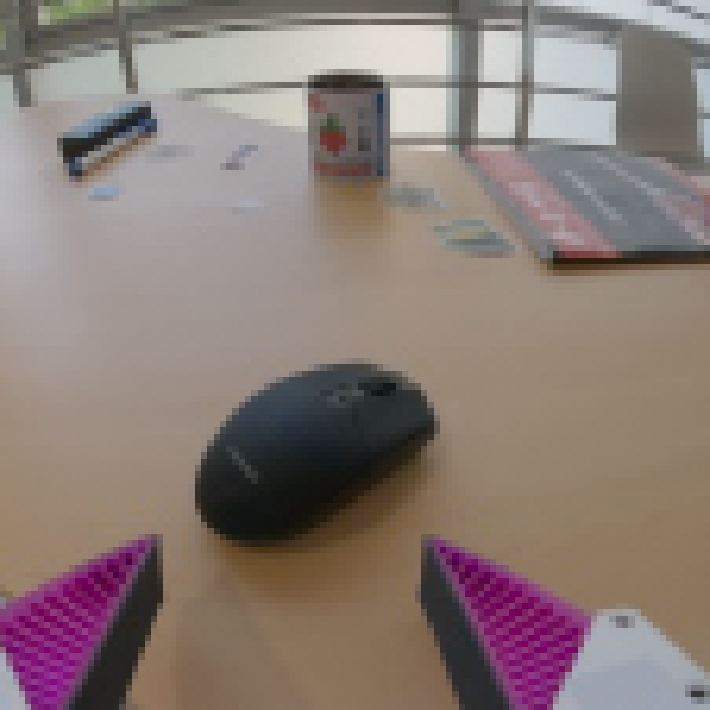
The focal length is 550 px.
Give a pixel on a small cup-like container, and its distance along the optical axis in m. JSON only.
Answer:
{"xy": [348, 122], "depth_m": 0.423}

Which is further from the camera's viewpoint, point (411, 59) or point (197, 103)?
point (411, 59)

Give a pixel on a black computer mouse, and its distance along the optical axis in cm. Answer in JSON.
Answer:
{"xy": [311, 442], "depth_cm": 21.2}

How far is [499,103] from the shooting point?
1.711 metres

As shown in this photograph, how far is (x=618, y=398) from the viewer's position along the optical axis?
0.274 meters

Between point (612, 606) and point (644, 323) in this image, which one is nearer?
point (612, 606)

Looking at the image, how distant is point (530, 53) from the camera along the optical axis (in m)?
1.554

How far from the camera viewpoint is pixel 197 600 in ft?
0.633

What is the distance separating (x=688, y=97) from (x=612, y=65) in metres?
0.439

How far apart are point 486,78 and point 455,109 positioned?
161 mm

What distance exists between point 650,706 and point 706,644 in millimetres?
152

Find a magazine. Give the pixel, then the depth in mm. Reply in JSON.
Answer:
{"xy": [593, 204], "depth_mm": 432}

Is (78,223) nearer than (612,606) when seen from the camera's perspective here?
No

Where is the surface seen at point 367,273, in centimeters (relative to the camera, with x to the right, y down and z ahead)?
(0.9, -5.3, 35.6)

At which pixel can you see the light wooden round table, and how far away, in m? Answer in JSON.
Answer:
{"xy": [28, 336], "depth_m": 0.308}

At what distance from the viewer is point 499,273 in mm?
358

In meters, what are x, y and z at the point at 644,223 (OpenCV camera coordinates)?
(0.251, -0.110, 0.414)

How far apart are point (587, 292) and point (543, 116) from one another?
5.526 feet

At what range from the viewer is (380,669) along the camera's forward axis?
175 millimetres

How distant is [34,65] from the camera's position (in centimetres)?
144.5

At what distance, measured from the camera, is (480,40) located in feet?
5.136
